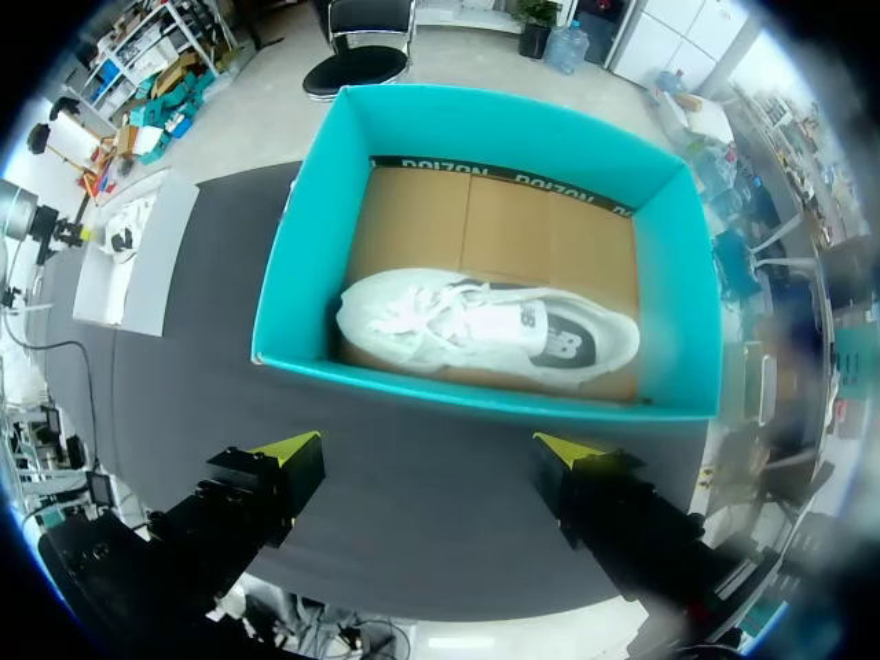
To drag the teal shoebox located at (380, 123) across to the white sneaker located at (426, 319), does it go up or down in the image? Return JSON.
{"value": "down"}
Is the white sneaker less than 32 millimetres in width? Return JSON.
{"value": false}
